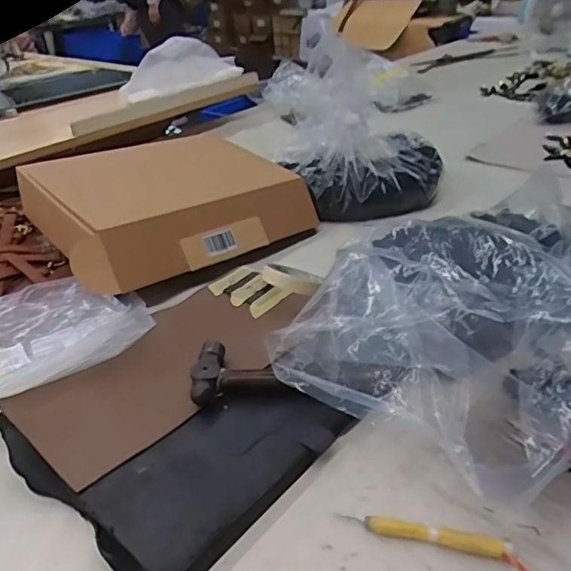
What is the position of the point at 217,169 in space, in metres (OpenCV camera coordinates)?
(-0.112, -0.190, 0.878)

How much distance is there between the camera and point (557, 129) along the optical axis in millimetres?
1387

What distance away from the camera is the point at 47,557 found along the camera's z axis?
1.321 feet

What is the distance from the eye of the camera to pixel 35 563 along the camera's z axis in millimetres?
401

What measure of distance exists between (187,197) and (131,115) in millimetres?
561

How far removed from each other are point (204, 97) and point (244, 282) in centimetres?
89.1

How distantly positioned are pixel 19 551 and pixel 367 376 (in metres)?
0.318

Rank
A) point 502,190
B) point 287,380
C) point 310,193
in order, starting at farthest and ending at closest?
point 502,190, point 310,193, point 287,380

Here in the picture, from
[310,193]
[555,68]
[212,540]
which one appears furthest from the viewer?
[555,68]

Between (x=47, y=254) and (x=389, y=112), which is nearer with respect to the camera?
(x=47, y=254)

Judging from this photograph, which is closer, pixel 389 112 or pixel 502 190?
pixel 502 190

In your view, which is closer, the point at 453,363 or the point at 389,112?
the point at 453,363

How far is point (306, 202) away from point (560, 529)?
0.615 m

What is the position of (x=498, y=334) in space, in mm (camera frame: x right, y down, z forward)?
(227, 53, 570)

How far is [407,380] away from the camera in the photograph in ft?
1.574

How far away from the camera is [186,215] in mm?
748

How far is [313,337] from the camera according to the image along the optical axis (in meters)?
0.536

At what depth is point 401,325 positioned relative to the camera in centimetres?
52.5

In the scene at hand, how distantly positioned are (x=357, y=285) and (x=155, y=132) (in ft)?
3.379

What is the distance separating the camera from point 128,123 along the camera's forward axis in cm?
127.3

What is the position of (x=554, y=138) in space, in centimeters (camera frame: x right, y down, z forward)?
(69.4, -38.0, 137.7)

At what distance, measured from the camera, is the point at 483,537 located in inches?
15.50

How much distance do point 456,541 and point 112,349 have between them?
370mm
